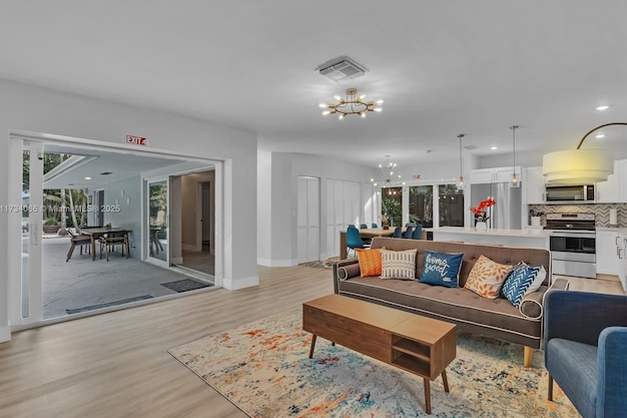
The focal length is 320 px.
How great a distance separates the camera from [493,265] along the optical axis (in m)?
3.11

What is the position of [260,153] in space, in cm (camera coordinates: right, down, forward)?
(-121, -126, 731)

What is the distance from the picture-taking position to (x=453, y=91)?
359 cm

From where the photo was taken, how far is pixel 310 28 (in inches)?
91.1

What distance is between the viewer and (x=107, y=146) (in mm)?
3884

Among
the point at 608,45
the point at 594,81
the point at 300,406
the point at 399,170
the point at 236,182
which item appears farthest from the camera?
the point at 399,170

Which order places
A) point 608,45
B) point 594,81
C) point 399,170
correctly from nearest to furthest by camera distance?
point 608,45, point 594,81, point 399,170

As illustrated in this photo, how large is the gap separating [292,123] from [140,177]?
4.84m

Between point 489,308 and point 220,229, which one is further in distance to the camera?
point 220,229

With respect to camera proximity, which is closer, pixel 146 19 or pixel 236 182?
pixel 146 19

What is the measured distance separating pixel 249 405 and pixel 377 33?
277cm

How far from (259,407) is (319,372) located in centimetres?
59

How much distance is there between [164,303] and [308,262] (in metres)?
3.83

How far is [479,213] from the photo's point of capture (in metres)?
5.30

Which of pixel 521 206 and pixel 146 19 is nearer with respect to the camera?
pixel 146 19

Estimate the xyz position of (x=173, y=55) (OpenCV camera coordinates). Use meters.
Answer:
(-1.19, -1.31, 2.72)

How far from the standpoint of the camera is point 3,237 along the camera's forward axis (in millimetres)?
3128

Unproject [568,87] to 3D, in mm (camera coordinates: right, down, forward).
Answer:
(2730, -1298, 3425)

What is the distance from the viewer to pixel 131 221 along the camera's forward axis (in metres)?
7.95

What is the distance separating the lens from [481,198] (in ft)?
24.3

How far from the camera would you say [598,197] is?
6.03 meters

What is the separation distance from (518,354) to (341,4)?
3.15 metres

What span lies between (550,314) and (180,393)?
2568mm
